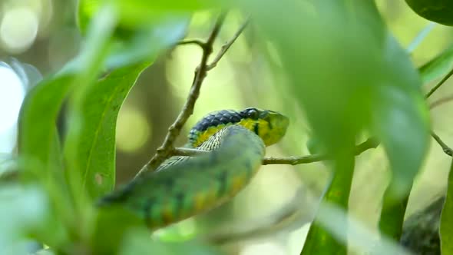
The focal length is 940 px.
Input: What is the depth value of the thin twig at (284, 160) in mm? Tell me briefly.
Output: 517 millimeters, roughly.
Input: what depth is point (389, 86) at
Measure in mm. Tell me briefly.
Output: About 289 millimeters from the camera.
Input: Estimate how far from the lens point (85, 73) is. Measure in mm. Answer in a sentence.
Output: The camera is 299 millimeters from point (85, 73).
Input: Camera distance of point (409, 139) in mm? Answer in a sentence.
Output: It's about 277 millimeters away.
Input: So how far away from us is point (54, 95) in this picture in mm? Answer in a sentence.
Output: It's 338 millimeters away.
